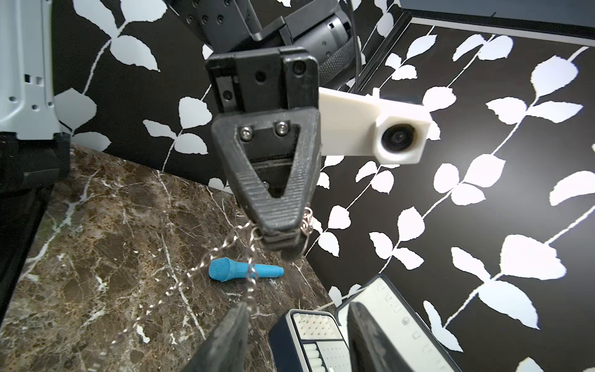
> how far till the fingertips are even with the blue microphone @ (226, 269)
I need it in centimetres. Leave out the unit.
27.5
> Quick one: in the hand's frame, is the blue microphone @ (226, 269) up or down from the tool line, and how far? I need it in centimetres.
26.0 down
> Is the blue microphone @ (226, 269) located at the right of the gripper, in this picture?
no
